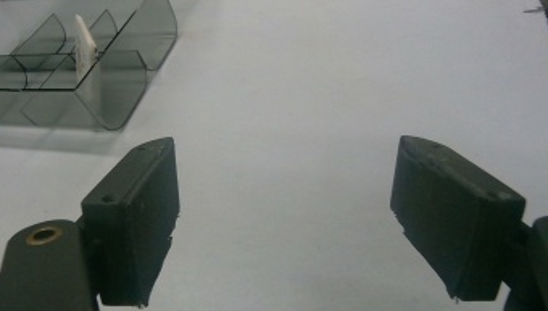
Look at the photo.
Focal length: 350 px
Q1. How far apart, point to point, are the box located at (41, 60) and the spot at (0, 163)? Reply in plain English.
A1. Taking depth into account, the box located at (41, 60) and the spot at (0, 163) are 8.9 centimeters apart.

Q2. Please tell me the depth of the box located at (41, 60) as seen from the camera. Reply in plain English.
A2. From the viewpoint of this photo, the box located at (41, 60) is 27.0 centimeters away.

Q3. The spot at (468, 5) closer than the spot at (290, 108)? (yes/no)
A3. no

